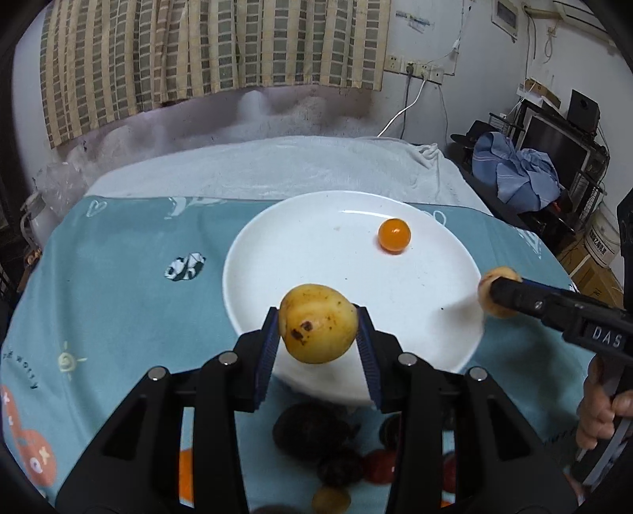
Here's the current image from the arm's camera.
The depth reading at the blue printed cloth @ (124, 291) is 8.2 in.
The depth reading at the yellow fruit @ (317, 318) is 3.9 in.
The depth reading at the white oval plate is 9.1 in.
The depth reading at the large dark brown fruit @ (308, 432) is 5.0 in.
